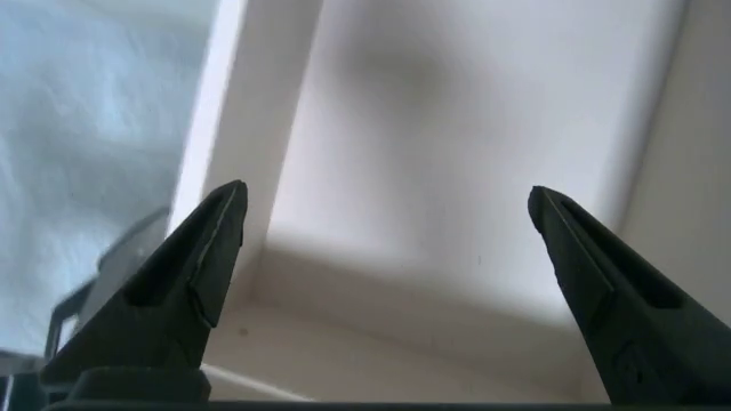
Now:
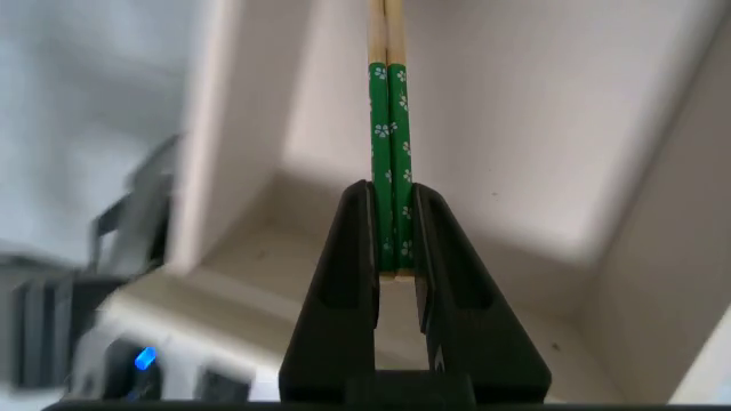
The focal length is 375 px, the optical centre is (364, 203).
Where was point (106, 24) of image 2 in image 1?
[94, 111]
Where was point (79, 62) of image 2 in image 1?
[61, 146]
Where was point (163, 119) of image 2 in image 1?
[143, 199]
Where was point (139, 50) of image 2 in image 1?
[124, 134]
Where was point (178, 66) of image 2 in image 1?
[162, 148]
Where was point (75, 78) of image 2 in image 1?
[55, 161]
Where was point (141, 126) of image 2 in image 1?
[118, 206]
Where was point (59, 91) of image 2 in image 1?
[36, 174]
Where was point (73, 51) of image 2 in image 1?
[56, 136]
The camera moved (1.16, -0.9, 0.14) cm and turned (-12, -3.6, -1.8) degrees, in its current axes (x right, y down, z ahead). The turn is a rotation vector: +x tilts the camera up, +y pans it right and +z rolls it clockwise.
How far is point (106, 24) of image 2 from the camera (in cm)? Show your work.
Match in image 1: (94, 111)
Lens distortion: small
With the camera's turn undone = (94, 111) rotated by (12, 3.6, 1.8) degrees = (113, 19)
Disparity in x = 113 - 106 = 7 px, too small to triangulate
Depth ≈ 75.6 cm
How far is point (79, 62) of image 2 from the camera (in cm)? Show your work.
Match in image 1: (61, 146)
Lens distortion: small
With the camera's turn undone = (61, 146) rotated by (12, 3.6, 1.8) degrees = (86, 57)
Disparity in x = 86 - 79 = 7 px, too small to triangulate
Depth ≈ 79.2 cm
